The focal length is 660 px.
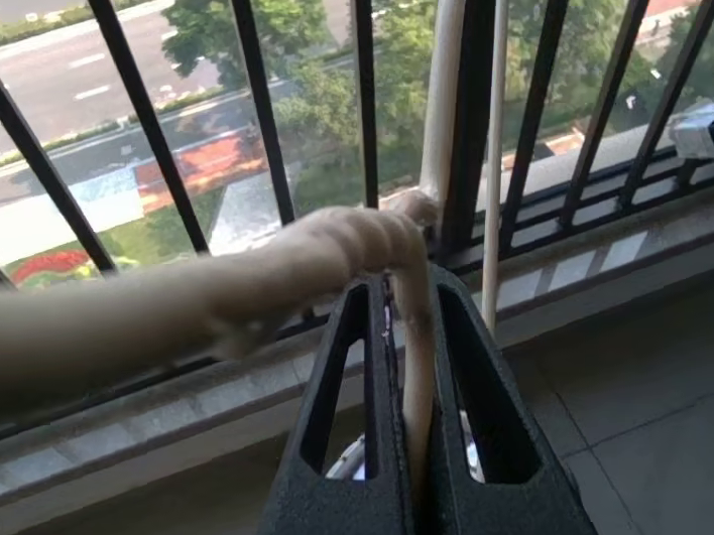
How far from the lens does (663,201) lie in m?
1.121

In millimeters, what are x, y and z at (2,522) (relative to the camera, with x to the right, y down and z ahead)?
(-521, 377, 935)

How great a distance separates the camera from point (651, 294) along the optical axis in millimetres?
1308

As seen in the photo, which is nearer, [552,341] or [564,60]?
[564,60]

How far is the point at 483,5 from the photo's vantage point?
2.322 ft

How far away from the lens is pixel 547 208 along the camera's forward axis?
107.7 cm

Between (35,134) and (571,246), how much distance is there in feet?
2.734

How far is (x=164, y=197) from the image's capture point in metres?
0.755

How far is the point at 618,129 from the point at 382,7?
0.501 metres

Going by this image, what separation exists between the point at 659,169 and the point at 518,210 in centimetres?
26.1

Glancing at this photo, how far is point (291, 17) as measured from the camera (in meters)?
0.658

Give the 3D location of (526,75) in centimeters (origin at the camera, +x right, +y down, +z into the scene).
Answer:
(21.4, -23.6, 83.7)

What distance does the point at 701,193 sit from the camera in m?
1.164

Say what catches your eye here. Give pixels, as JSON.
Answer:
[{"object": "cream wire hanger", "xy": [417, 365]}]

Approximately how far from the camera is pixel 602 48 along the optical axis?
2.823 ft

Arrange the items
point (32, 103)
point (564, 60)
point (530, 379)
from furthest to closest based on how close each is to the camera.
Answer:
point (530, 379) > point (564, 60) > point (32, 103)

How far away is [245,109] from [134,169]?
135mm

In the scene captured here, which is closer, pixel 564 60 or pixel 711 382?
pixel 564 60
